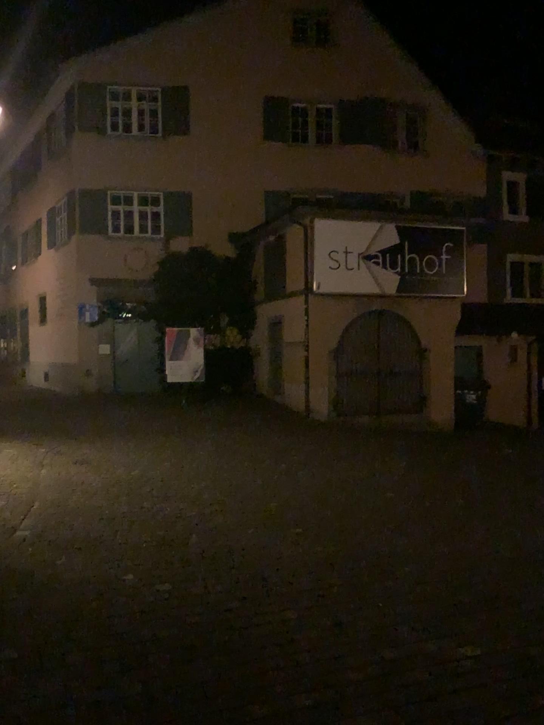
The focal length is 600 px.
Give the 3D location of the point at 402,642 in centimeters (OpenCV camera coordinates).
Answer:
(67, 147, 308)

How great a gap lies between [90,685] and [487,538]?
3.37 meters

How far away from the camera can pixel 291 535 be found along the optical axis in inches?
187

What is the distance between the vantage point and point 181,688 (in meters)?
2.57

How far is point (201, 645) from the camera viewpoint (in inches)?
116

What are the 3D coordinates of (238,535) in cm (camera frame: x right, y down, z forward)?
(-25, 140, 468)

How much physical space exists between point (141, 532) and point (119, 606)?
1.25 m

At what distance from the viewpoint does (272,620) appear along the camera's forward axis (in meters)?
3.27

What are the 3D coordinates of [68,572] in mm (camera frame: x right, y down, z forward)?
(-1268, 1360, 3771)

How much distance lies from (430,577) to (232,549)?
1.38 meters

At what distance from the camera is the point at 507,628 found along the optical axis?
3309mm

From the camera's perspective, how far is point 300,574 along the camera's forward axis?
3945 millimetres

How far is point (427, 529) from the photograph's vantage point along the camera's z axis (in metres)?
4.98

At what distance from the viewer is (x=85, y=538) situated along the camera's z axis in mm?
4383

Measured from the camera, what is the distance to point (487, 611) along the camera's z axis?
3.51m
